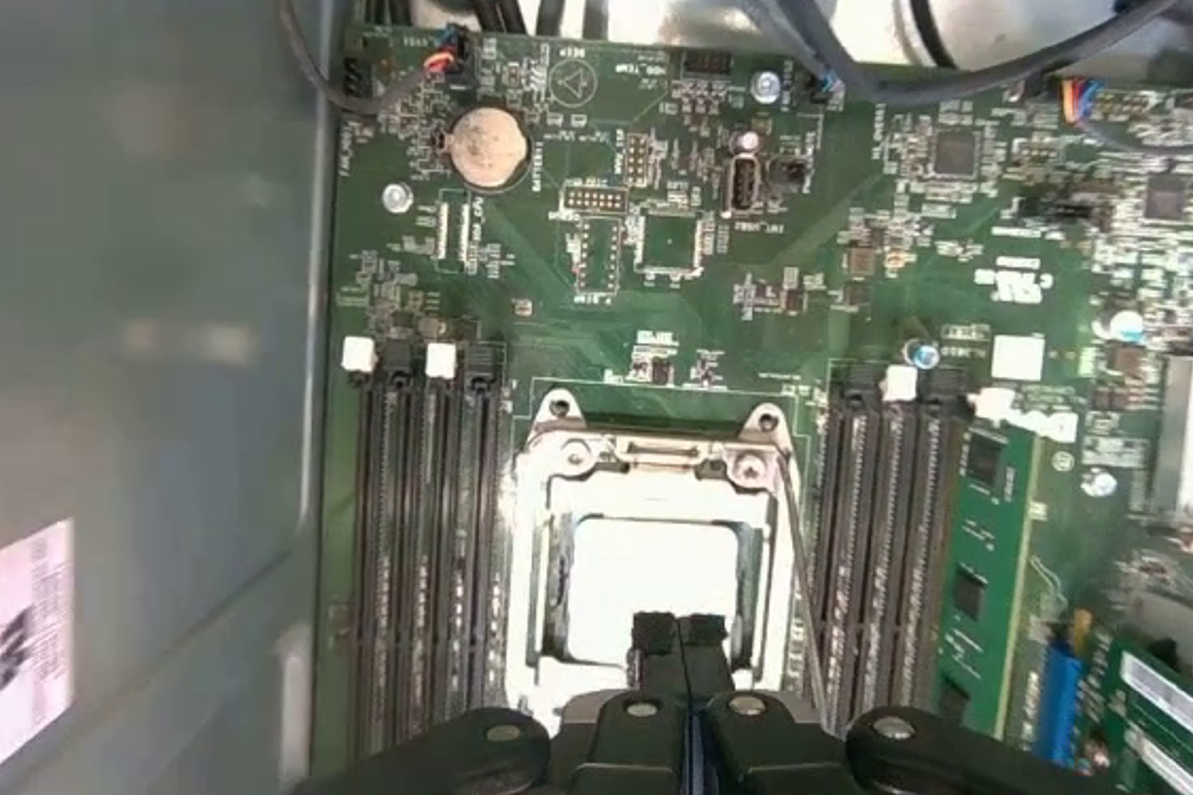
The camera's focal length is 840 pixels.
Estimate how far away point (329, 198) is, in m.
0.220
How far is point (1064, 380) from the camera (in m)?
0.228
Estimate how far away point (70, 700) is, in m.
0.127
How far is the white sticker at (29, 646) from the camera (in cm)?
12.2
